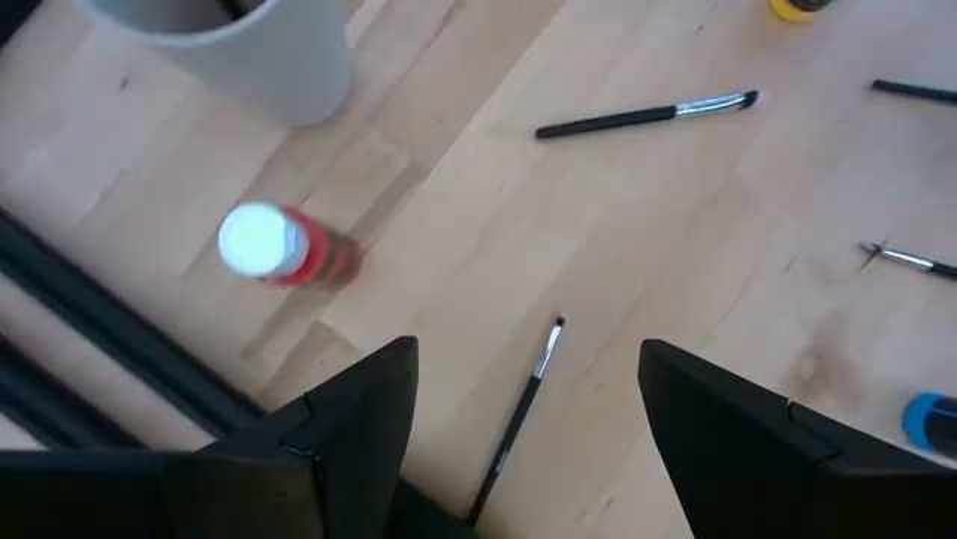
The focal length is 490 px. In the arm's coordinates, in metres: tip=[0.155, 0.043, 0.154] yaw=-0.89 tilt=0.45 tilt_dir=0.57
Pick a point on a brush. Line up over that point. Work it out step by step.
Brush: pixel (519, 413)
Going straight down, the gripper lands at: (486, 336)
Offset right in the image ≈ 0.018 m
Offset up in the image ≈ -0.044 m
Image right, in the arm's axes = (cos(yaw), sin(yaw)) = (cos(-0.89), sin(-0.89)) = (0.629, -0.777)
Image up, in the arm's axes = (-sin(yaw), cos(yaw)) = (0.777, 0.629)
Move = offset right × image right + offset up × image up = 0.018 × (0.629, -0.777) + (-0.044) × (0.777, 0.629) = (-0.023, -0.042) m
New position = tip + move = (0.155, 0.043) + (-0.023, -0.042) = (0.132, 0.001) m
Length of the move = √((-0.023)² + (-0.042)²) = 0.048 m
Already lined up (within 0.02 m)? 0.048 ≥ 0.02, so no
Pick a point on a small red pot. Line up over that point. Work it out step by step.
Small red pot: pixel (269, 244)
Going straight down, the gripper lands at: (486, 336)
Offset right in the image ≈ -0.086 m
Offset up in the image ≈ 0.037 m
Image right, in the arm's axes = (cos(yaw), sin(yaw)) = (cos(-0.89), sin(-0.89)) = (0.629, -0.777)
Image up, in the arm's axes = (-sin(yaw), cos(yaw)) = (0.777, 0.629)
Move = offset right × image right + offset up × image up = -0.086 × (0.629, -0.777) + 0.037 × (0.777, 0.629) = (-0.025, 0.090) m
New position = tip + move = (0.155, 0.043) + (-0.025, 0.090) = (0.130, 0.133) m
Length of the move = √((-0.025)² + 0.090²) = 0.093 m
Already lined up (within 0.02 m)? 0.093 ≥ 0.02, so no
